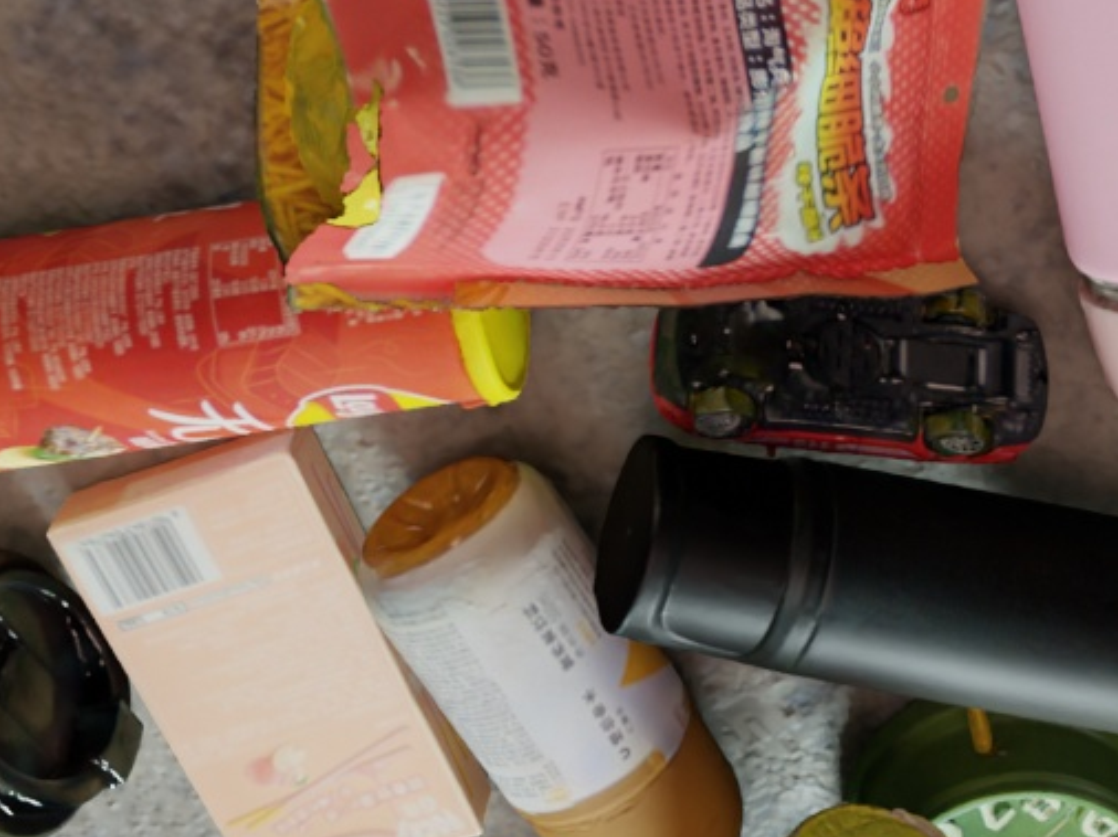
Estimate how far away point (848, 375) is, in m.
0.593
